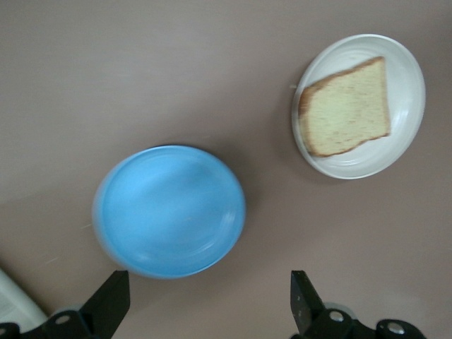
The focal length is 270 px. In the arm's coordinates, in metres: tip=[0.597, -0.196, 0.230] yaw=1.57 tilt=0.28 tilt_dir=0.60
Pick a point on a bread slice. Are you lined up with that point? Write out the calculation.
Bread slice: at (342, 109)
Spot straight below the gripper: (193, 166)
Error right in the picture ≈ 0.211 m
Error up in the picture ≈ 0.073 m
Picture right, in the arm's axes = (cos(yaw), sin(yaw)) = (cos(1.57), sin(1.57)) = (0.001, 1.000)
Picture up, in the arm's axes = (-sin(yaw), cos(yaw)) = (-1.000, 0.001)
Move = error right × picture right + error up × picture up = 0.211 × (0.001, 1.000) + 0.073 × (-1.000, 0.001) = (-0.073, 0.211) m
New position = tip + move = (0.597, -0.196) + (-0.073, 0.211) = (0.524, 0.015) m
Length of the move = √((-0.073)² + 0.211²) = 0.223 m
Lined up (within 0.02 m)? 0.223 ≥ 0.02, so no
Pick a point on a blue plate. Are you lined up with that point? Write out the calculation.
Blue plate: at (168, 207)
Spot straight below the gripper: (193, 166)
Error right in the picture ≈ -0.040 m
Error up in the picture ≈ -0.060 m
Picture right, in the arm's axes = (cos(yaw), sin(yaw)) = (cos(1.57), sin(1.57)) = (0.001, 1.000)
Picture up, in the arm's axes = (-sin(yaw), cos(yaw)) = (-1.000, 0.001)
Move = error right × picture right + error up × picture up = -0.040 × (0.001, 1.000) + (-0.060) × (-1.000, 0.001) = (0.060, -0.040) m
New position = tip + move = (0.597, -0.196) + (0.060, -0.040) = (0.657, -0.236) m
Length of the move = √(0.060² + (-0.040)²) = 0.072 m
Lined up (within 0.02 m)? 0.072 ≥ 0.02, so no
